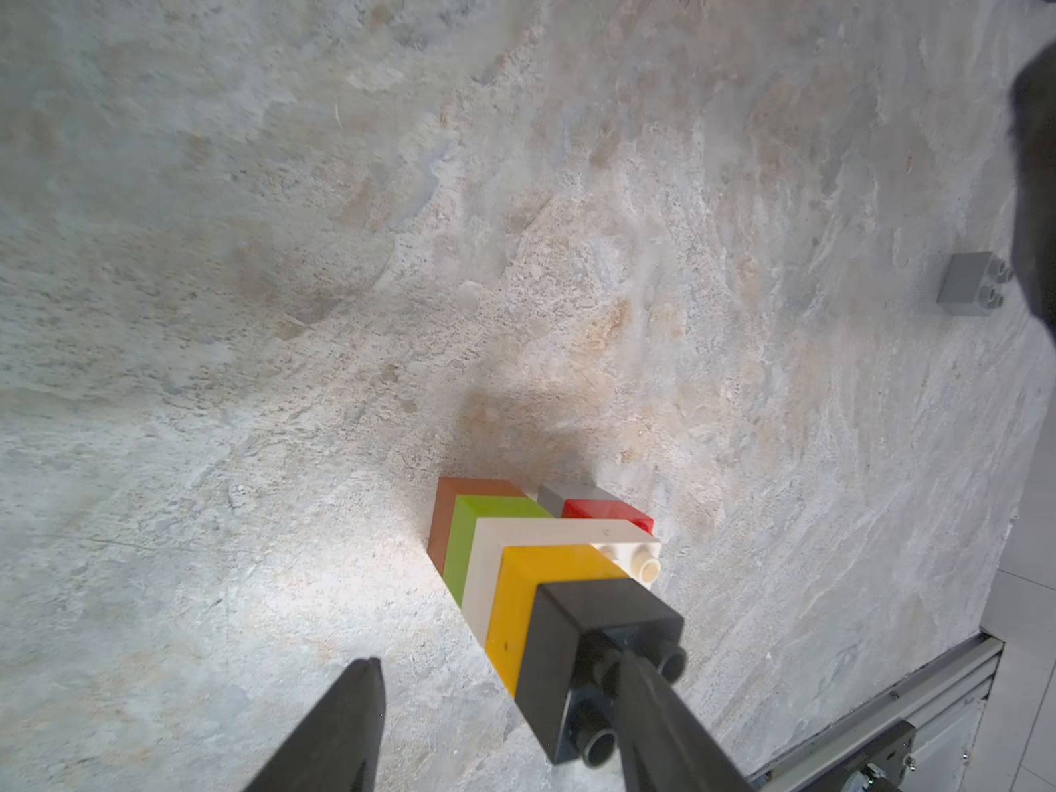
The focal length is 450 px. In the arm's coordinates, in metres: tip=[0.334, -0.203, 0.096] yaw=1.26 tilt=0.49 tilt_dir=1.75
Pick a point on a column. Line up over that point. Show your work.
Column: at (545, 576)
Going straight down, the gripper lands at: (405, 515)
Error right in the picture ~ 0.018 m
Error up in the picture ~ 0.010 m (measured in the arm's xy plane; from this camera angle, the point appears below the landing spot)
Picture right, in the arm's axes = (cos(yaw), sin(yaw)) = (cos(1.26), sin(1.26)) = (0.306, 0.952)
Picture up, in the arm's axes = (-sin(yaw), cos(yaw)) = (-0.952, 0.306)
Move = error right * picture right + error up * picture up = 0.018 * (0.306, 0.952) + 0.010 * (-0.952, 0.306) = (-0.004, 0.020) m
Goal = tip + move = (0.334, -0.203) + (-0.004, 0.020) = (0.330, -0.183) m
Length of the move = sqrt((-0.004)**2 + 0.020**2) = 0.02040 m
Lined up before the move (within 0.02 m)? 0.02040 >= 0.02, so no
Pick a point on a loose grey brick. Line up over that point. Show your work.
Loose grey brick: at (972, 285)
Going straight down, the gripper lands at: (405, 515)
Error right in the picture ~ 0.362 m
Error up in the picture ~ 0.080 m
Picture right, in the arm's axes = (cos(yaw), sin(yaw)) = (cos(1.26), sin(1.26)) = (0.306, 0.952)
Picture up, in the arm's axes = (-sin(yaw), cos(yaw)) = (-0.952, 0.306)
Move = error right * picture right + error up * picture up = 0.362 * (0.306, 0.952) + 0.080 * (-0.952, 0.306) = (0.035, 0.369) m
Goal = tip + move = (0.334, -0.203) + (0.035, 0.369) = (0.369, 0.166) m
Length of the move = sqrt(0.035**2 + 0.369**2) = 0.371 m
Lined up before the move (within 0.02 m)? 0.371 >= 0.02, so no
